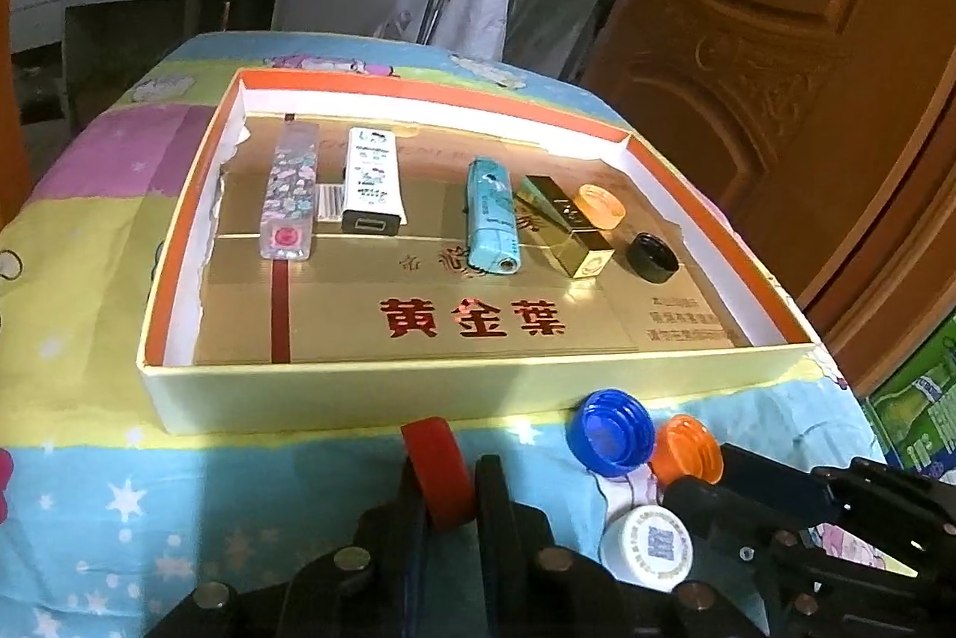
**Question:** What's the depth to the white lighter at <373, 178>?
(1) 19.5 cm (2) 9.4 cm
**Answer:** (1)

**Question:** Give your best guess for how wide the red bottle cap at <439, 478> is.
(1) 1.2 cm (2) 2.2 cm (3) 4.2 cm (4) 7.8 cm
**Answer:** (1)

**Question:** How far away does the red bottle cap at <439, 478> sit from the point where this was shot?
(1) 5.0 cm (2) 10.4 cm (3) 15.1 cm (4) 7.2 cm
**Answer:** (2)

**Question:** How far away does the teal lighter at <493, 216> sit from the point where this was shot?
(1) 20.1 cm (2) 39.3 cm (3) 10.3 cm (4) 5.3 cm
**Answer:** (1)

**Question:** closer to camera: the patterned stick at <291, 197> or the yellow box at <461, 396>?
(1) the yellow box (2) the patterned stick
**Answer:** (1)

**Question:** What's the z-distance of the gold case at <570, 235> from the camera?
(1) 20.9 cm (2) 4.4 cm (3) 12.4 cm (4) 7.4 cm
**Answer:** (1)

